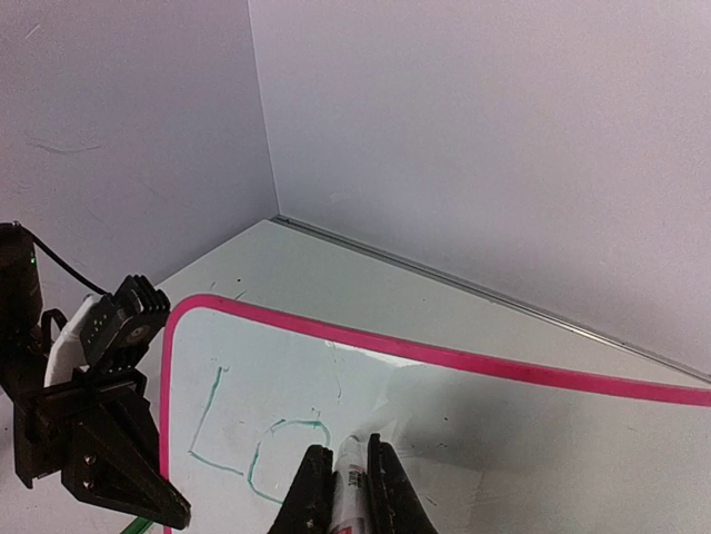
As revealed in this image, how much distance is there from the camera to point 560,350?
1.404ft

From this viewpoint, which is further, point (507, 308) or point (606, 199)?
point (507, 308)

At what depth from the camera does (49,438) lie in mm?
145

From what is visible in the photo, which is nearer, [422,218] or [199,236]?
[422,218]

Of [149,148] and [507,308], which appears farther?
[149,148]

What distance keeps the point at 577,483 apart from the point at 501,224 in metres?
0.43

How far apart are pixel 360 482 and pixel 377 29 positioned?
53.7 centimetres

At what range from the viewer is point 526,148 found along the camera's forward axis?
1.375ft

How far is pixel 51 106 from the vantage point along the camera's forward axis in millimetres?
387

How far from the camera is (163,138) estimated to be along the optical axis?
0.55 meters

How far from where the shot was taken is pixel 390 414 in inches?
5.15

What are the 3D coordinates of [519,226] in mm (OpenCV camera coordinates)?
(230, -55, 477)

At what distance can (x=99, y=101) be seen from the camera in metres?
0.44

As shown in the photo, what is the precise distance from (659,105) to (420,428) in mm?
412

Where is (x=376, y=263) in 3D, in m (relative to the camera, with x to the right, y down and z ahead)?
(0.045, -0.007, 0.611)

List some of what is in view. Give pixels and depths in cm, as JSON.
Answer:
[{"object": "board", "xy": [500, 445], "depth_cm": 11.7}, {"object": "marker", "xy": [351, 484], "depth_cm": 7.2}]

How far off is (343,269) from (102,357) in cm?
45.7

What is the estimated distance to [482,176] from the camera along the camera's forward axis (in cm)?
47.9
